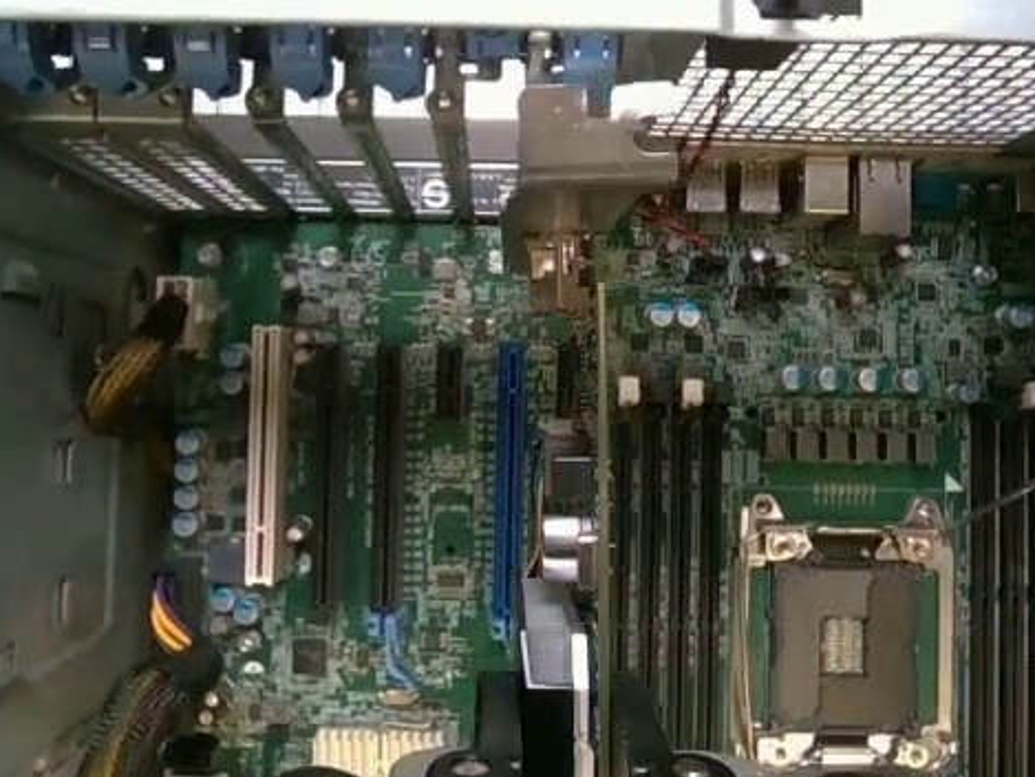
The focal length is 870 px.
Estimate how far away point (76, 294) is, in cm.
24.5
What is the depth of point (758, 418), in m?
0.299
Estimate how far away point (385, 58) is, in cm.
17.9
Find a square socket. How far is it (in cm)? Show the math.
Location: (844, 630)
Edges: (765, 631), (951, 633)
Size in pixels = √((951 - 765)² + (633 - 631)²) = 186 px
Physical size ≈ 6.5 cm
Distance from the camera = focal length × physical size / size in pixels = 870 × 6.5 / 186 = 30.4 cm
